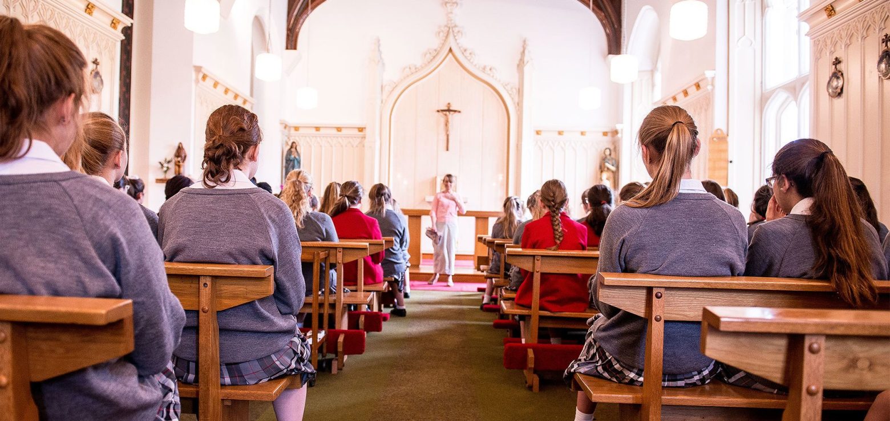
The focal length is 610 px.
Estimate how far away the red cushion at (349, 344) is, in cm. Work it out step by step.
Opposite edges: (325, 341), (366, 342)
Real span ≈ 23.6 cm
Span in pixels = √((366 - 325)² + (342 - 341)²) = 41 px
Depth = focal length × real span / span in pixels = 610 × 23.6 / 41 = 351.1 cm
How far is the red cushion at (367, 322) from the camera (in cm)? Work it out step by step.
Opposite edges: (348, 317), (385, 318)
Real span ≈ 26.9 cm
Span in pixels = √((385 - 348)² + (318 - 317)²) = 37 px
Depth = focal length × real span / span in pixels = 610 × 26.9 / 37 = 443.5 cm
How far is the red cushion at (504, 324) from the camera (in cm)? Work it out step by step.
Opposite edges: (492, 324), (518, 324)
Real span ≈ 19.7 cm
Span in pixels = 518 - 492 = 26 px
Depth = focal length × real span / span in pixels = 610 × 19.7 / 26 = 462.2 cm
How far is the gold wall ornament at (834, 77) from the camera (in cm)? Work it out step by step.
Opposite edges: (837, 56), (834, 98)
Real span ≈ 31.1 cm
Span in pixels = √((837 - 834)² + (98 - 56)²) = 42 px
Depth = focal length × real span / span in pixels = 610 × 31.1 / 42 = 451.7 cm
